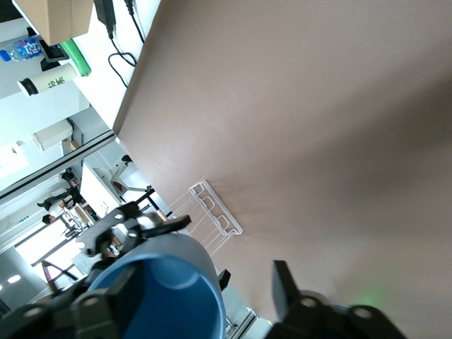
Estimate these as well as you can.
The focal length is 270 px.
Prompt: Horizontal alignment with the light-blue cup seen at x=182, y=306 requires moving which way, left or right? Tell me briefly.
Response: In this image, the light-blue cup seen at x=182, y=306 sits on the gripper's left.

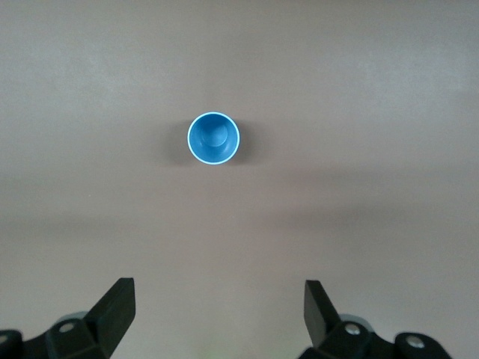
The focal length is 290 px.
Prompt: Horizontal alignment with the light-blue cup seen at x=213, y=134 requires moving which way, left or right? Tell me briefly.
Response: In this image, the light-blue cup seen at x=213, y=134 sits on the gripper's left.

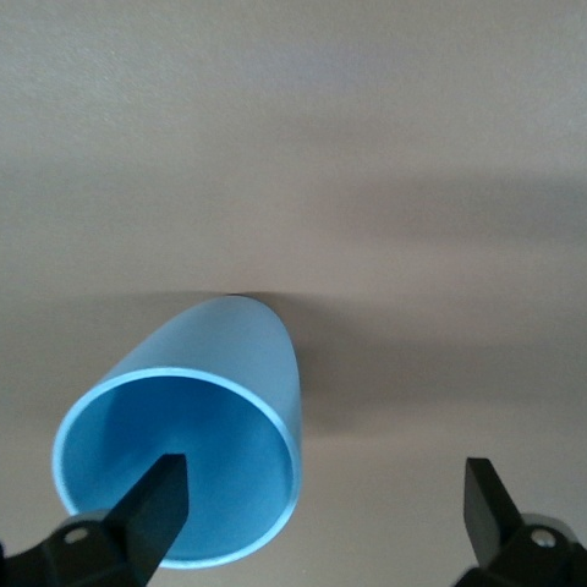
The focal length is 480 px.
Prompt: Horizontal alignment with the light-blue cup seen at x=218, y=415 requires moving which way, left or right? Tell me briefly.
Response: In this image, the light-blue cup seen at x=218, y=415 sits on the gripper's left.

